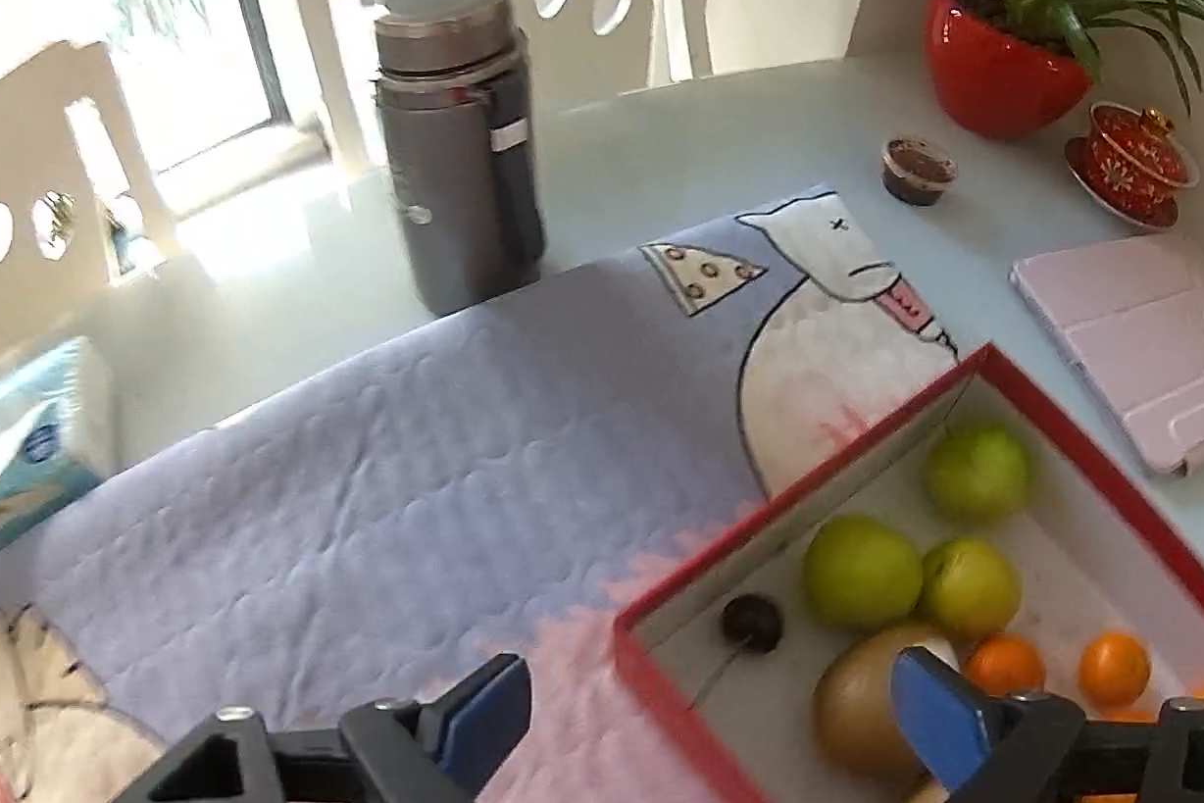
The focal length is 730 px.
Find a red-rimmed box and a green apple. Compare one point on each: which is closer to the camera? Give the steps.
Red-rimmed box: pixel (1096, 551), depth ≈ 32.5 cm
Green apple: pixel (862, 577), depth ≈ 27.9 cm
Compare the depths: 27.9 < 32.5
Closer: green apple
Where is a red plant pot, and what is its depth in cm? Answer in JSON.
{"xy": [998, 86], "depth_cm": 49.6}
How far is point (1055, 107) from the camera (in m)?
0.503
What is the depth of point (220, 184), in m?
1.391
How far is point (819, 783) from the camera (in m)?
0.277
